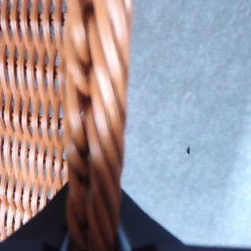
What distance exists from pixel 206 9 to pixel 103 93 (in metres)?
0.188

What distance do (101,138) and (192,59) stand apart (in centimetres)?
18.3

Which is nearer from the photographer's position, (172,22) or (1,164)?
(1,164)

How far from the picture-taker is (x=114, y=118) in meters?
0.077

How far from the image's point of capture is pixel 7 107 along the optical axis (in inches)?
6.37

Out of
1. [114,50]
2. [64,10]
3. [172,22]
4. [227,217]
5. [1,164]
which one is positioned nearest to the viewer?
[114,50]

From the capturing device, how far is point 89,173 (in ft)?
0.269

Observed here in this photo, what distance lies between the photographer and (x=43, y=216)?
0.299 ft

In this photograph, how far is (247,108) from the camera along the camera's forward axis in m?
0.245

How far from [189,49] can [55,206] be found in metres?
0.180

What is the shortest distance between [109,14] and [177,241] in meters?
0.059

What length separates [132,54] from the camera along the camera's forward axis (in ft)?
0.825

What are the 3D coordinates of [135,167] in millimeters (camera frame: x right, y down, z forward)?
(8, 35, 269)

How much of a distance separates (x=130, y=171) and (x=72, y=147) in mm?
192

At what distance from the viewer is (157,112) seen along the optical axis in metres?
0.256

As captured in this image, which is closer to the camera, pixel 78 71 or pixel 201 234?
pixel 78 71

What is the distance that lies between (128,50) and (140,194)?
0.211 m

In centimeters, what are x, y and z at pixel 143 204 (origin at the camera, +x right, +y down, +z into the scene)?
(1.4, 6.6, 27.4)

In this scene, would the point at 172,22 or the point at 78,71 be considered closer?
the point at 78,71

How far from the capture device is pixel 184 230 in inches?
10.70

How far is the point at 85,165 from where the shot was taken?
0.270 feet

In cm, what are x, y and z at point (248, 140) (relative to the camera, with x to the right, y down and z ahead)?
(9.0, 1.1, 24.9)

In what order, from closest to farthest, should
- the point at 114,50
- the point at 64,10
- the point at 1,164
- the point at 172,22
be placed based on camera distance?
the point at 114,50 → the point at 64,10 → the point at 1,164 → the point at 172,22
